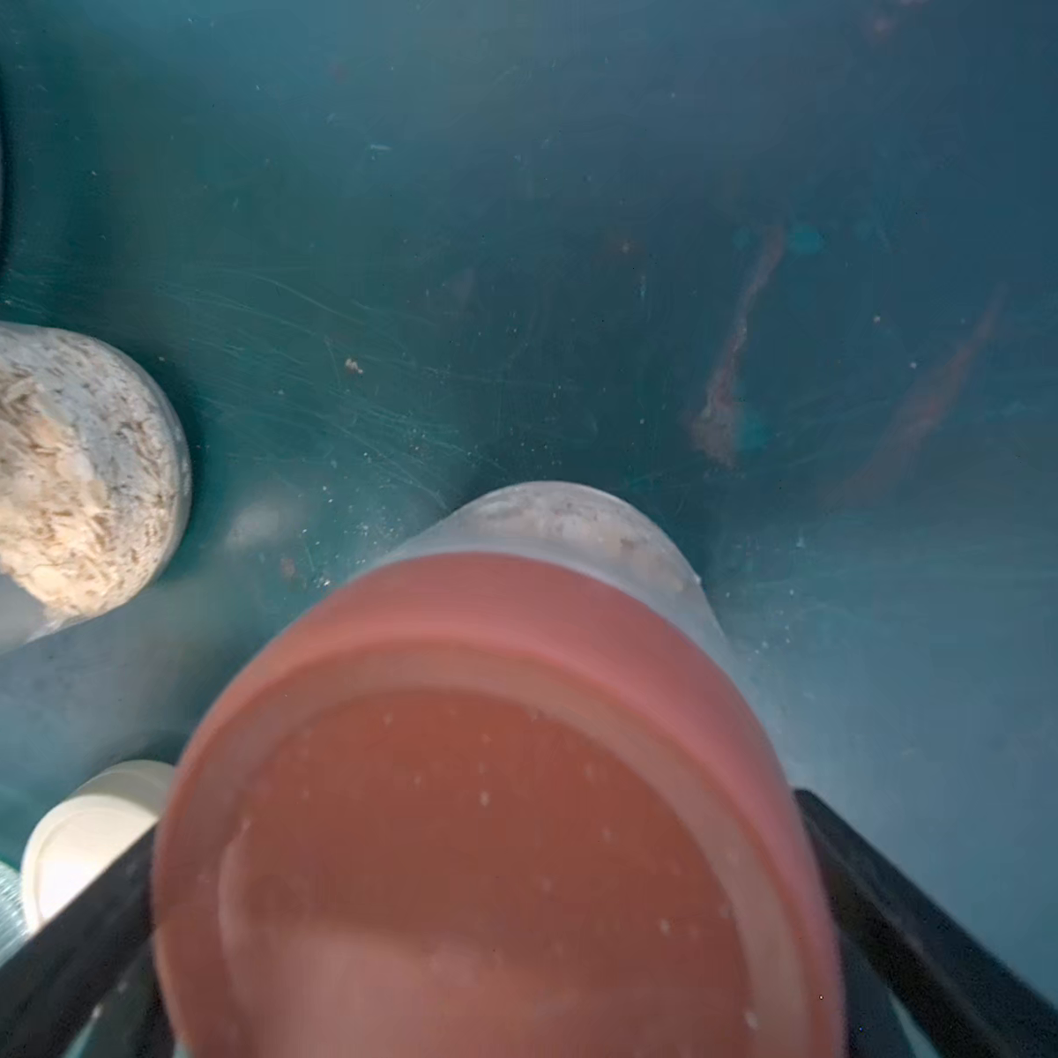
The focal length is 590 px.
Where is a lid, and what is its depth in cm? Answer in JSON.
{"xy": [86, 831], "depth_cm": 19.3}
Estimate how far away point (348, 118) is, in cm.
17.0
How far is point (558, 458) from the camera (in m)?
0.167
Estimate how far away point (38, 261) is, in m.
0.199
